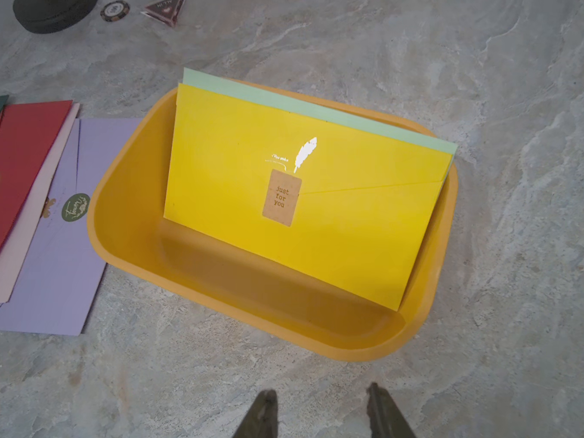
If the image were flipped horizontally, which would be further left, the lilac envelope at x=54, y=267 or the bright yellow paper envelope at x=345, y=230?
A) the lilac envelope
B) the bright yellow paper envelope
B)
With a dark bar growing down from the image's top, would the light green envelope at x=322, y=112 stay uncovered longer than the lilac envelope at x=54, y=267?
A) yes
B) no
B)
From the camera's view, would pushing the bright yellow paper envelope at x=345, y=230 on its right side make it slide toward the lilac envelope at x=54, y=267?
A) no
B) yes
B)
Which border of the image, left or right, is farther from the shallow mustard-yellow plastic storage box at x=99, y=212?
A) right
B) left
A)
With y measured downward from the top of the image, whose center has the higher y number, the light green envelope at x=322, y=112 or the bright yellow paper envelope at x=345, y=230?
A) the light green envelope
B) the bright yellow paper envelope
B)
